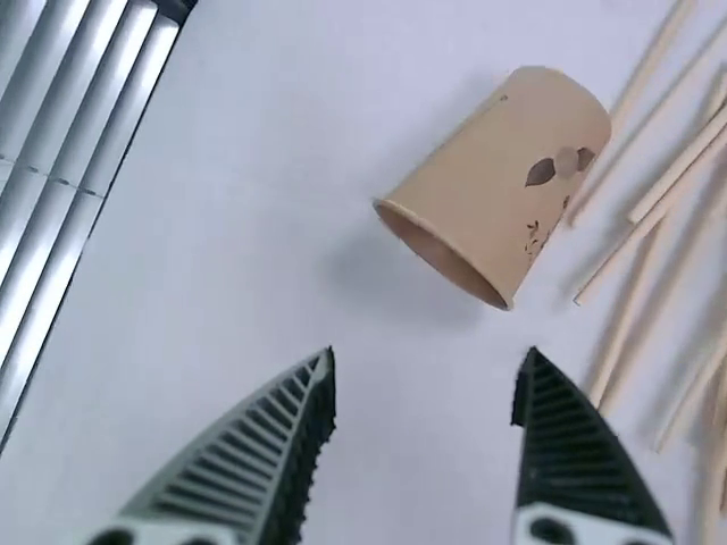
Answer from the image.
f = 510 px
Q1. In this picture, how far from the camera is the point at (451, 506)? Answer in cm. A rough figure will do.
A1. 25 cm

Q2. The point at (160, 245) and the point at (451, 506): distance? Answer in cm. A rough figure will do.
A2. 25 cm

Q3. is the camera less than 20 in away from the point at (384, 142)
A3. yes

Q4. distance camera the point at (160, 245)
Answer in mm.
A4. 354 mm

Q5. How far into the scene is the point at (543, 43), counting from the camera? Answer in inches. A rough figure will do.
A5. 11 in

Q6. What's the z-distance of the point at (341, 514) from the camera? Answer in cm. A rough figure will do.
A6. 27 cm

